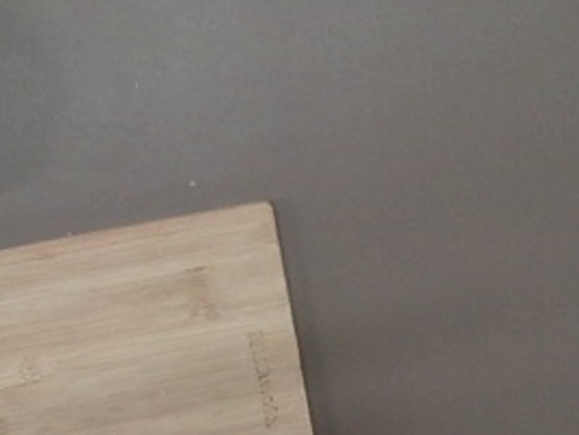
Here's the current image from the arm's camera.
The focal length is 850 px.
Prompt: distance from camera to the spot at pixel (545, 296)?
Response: around 59.6 cm

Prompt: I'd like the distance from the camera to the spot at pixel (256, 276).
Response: around 56.0 cm

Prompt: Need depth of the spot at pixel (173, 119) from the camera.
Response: around 56.3 cm

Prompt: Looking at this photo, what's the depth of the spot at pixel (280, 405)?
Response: around 56.7 cm

